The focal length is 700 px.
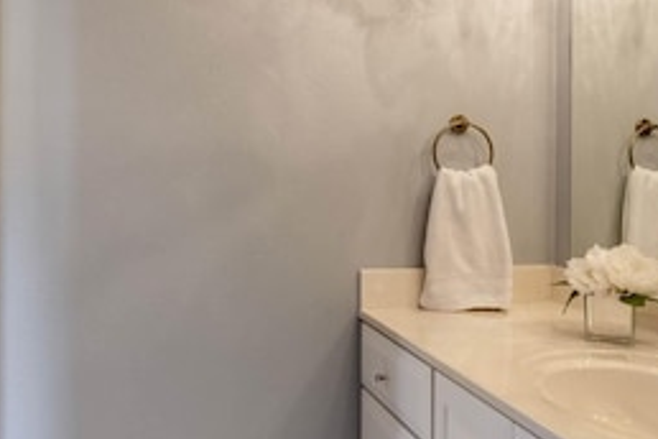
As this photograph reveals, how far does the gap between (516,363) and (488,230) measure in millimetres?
554

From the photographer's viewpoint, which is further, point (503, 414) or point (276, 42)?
point (276, 42)

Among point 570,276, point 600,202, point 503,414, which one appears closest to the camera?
point 503,414

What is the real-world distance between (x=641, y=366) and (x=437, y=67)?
92 cm

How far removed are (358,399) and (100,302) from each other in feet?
2.41

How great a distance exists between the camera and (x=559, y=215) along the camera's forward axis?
6.75 feet

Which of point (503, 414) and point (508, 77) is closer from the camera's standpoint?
point (503, 414)

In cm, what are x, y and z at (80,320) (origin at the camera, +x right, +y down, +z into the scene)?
(-63, 25, 176)

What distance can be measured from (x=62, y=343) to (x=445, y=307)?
38.9 inches

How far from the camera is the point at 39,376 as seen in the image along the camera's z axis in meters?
1.75

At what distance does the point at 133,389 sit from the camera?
1.81m

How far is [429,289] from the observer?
74.9 inches

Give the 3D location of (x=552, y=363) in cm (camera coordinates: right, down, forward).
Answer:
(44, 28, 145)

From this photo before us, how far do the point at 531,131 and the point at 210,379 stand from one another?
1.13 metres

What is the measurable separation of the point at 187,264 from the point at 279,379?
0.39 meters

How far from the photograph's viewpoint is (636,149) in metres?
1.85

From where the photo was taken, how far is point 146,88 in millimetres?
1755

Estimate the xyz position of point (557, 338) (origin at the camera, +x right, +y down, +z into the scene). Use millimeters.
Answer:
(510, 262, 1642)

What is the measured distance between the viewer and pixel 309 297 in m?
1.90

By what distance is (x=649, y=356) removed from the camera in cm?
153

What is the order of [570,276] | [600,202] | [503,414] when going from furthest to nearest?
[600,202] → [570,276] → [503,414]

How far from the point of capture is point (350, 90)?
6.20 feet
